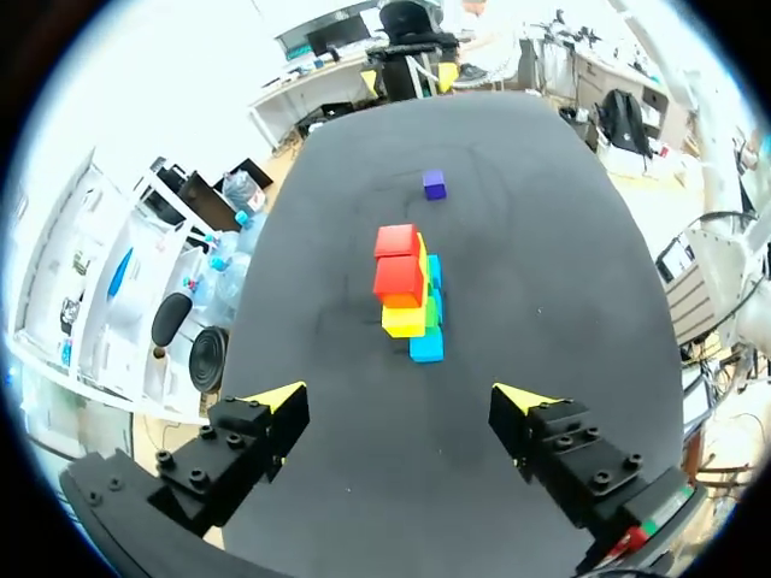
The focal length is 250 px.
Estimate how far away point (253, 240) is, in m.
1.10
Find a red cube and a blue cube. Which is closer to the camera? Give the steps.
Red cube: at (398, 240), depth ≈ 19.7 cm
Blue cube: at (427, 349), depth ≈ 24.4 cm
Depths: 19.7 < 24.4
Answer: red cube
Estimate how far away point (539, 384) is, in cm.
22.3
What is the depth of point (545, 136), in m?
0.38
